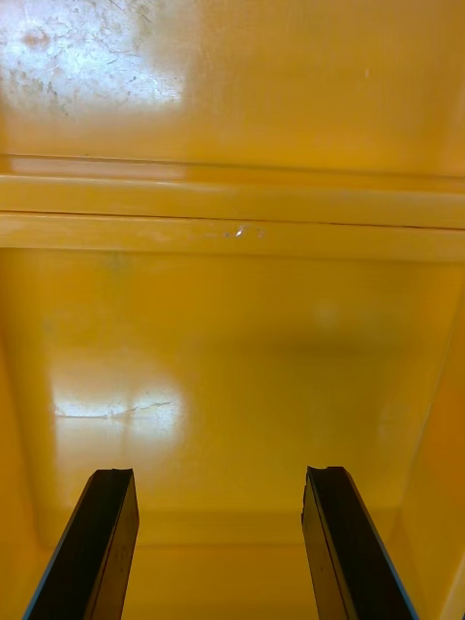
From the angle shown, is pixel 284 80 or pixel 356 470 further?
pixel 356 470

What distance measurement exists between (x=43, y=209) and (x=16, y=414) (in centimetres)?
18.0

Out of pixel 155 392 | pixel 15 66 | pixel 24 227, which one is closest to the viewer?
pixel 24 227

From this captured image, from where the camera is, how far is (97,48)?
0.191 meters

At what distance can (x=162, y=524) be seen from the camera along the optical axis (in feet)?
1.023

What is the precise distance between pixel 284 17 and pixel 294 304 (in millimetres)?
156

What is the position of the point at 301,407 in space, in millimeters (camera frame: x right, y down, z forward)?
(57, 77, 275)

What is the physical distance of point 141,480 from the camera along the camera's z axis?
0.968 ft

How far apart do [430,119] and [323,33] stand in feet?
0.248

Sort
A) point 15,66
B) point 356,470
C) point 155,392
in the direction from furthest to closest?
point 356,470 > point 155,392 > point 15,66

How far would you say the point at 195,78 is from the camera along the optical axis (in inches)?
7.78

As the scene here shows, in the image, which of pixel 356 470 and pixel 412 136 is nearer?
pixel 412 136

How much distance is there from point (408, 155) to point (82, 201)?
0.179 metres

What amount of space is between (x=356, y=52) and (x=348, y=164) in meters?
0.055

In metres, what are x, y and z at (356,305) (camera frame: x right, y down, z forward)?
(0.086, 0.003, 0.247)

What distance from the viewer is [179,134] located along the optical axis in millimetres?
207

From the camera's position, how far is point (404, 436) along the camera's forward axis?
0.288 m

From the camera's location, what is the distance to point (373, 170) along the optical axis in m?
0.217

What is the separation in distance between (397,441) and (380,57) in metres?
0.258

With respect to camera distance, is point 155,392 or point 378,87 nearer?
point 378,87

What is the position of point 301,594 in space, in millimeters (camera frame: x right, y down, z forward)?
(63, 235, 301)

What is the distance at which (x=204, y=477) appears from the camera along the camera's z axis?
295 mm

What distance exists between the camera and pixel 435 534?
27.2cm
